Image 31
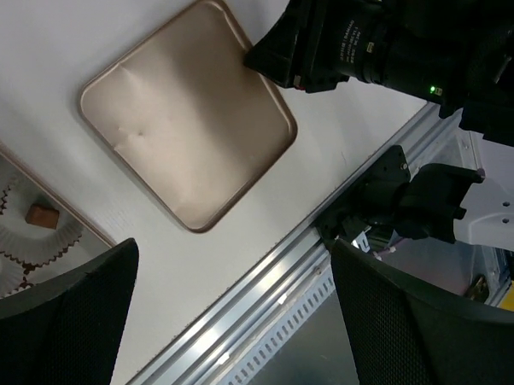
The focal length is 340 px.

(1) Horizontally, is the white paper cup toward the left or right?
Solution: left
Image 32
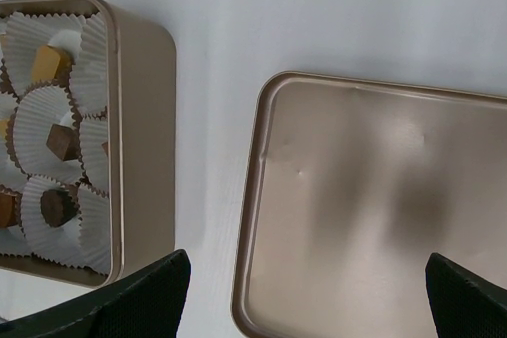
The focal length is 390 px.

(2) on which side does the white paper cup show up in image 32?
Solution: left
